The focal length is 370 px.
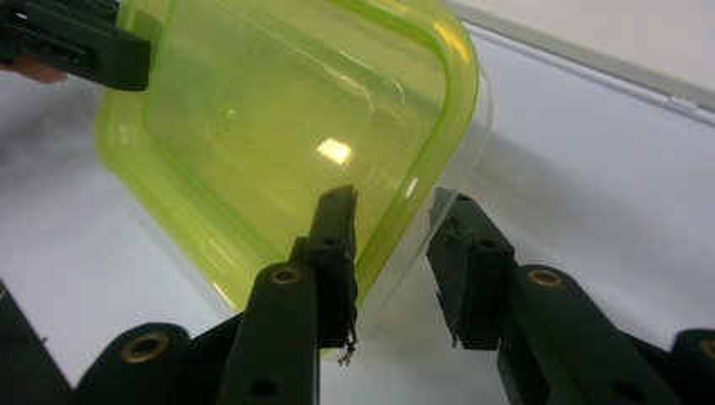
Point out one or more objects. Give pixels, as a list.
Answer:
- green lid [279,135]

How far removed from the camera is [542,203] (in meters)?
0.15

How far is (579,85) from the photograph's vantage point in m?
0.17

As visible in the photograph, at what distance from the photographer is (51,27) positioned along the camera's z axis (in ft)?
0.44

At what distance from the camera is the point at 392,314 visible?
0.15 m

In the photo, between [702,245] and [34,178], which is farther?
[34,178]

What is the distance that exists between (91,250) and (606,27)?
0.27 meters

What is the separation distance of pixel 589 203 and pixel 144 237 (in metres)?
0.21

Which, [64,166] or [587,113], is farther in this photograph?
[64,166]

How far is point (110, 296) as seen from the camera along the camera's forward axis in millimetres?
178

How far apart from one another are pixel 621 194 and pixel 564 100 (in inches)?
2.01

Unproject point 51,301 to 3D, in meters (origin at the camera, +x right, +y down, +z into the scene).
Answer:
(-0.154, 0.050, 0.183)

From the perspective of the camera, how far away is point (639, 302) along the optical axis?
0.13 metres

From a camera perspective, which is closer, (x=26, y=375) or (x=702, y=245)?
(x=702, y=245)

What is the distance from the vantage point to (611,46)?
161 mm

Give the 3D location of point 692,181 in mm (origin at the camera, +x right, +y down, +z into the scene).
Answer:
(135, -8, 146)

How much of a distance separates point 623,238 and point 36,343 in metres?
0.27

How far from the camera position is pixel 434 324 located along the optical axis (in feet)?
0.48
